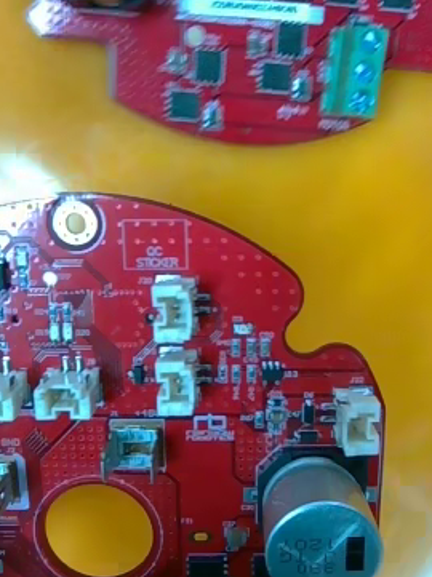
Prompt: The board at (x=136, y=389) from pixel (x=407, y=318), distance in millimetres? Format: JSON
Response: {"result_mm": 66}

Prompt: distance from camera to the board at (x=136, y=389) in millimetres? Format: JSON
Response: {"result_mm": 105}

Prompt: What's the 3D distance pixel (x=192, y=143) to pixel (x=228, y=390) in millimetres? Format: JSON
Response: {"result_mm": 56}

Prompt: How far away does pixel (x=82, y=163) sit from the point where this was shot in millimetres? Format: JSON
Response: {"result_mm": 134}

